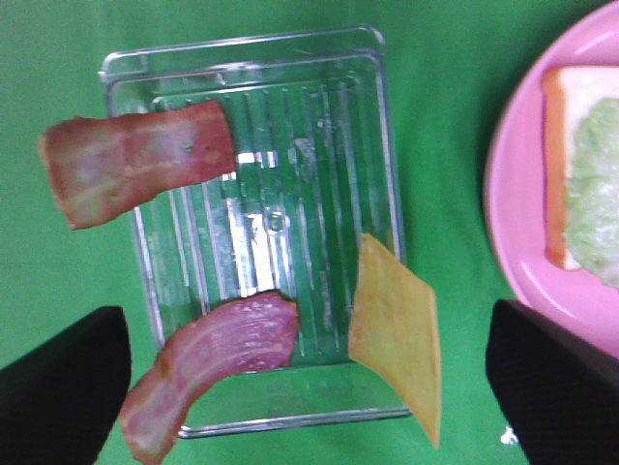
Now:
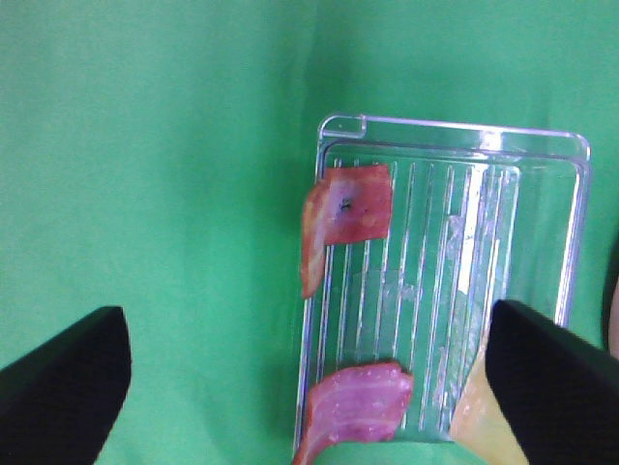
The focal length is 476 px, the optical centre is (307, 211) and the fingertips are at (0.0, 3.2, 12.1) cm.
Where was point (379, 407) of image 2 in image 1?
[267, 336]
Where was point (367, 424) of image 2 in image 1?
[260, 354]
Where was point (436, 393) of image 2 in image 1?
[326, 316]
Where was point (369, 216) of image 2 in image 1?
[212, 153]
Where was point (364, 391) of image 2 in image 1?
[249, 323]
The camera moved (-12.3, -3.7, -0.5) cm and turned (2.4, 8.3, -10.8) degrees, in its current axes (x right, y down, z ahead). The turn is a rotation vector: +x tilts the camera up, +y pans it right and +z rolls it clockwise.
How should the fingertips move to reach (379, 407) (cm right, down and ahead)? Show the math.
Match in image 1: (267, 336)
Lens distortion: small
Corrected for the turn = (267, 336) rotated by (-2.4, -8.3, 10.8) degrees = (170, 344)
Parallax in x = 170 - 379 = -209 px
Pixels from centre = 170 - 307 = -137 px
Depth = (focal length × move right - pixels from centre × move ahead) / parallax = (476 × (-12.3) - (-137) × (-0.5)) / (-209) = (-5854.8 - 68.5) / (-209) = -5923.3 / (-209) = 28.3 cm
Right of the camera = (x - centre x) × depth / focal length = (379 - 307) × 28.3 / 476 = 4.3 cm
Down from the camera = (y - centre y) × depth / focal length = (407 - 211) × 28.3 / 476 = 11.7 cm
Offset = (right, down, depth) - fingertips = (4.3, 11.7, 28.3) - (0.0, 3.2, 12.1) = (4.3, 8.5, 16.2) cm
Would closing now pinch that exact spot? no
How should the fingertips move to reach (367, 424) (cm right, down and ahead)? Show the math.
Match in image 1: (260, 354)
Lens distortion: small
Corrected for the turn = (260, 354) rotated by (-2.4, -8.3, 10.8) degrees = (159, 362)
Parallax in x = 159 - 367 = -208 px
Pixels from centre = 159 - 307 = -148 px
Depth = (focal length × move right - pixels from centre × move ahead) / parallax = (476 × (-12.3) - (-148) × (-0.5)) / (-208) = (-5854.8 - 74) / (-208) = -5928.8 / (-208) = 28.5 cm
Right of the camera = (x - centre x) × depth / focal length = (367 - 307) × 28.5 / 476 = 3.6 cm
Down from the camera = (y - centre y) × depth / focal length = (424 - 211) × 28.5 / 476 = 12.8 cm
Offset = (right, down, depth) - fingertips = (3.6, 12.8, 28.5) - (0.0, 3.2, 12.1) = (3.6, 9.6, 16.4) cm
Would closing now pinch that exact spot? no
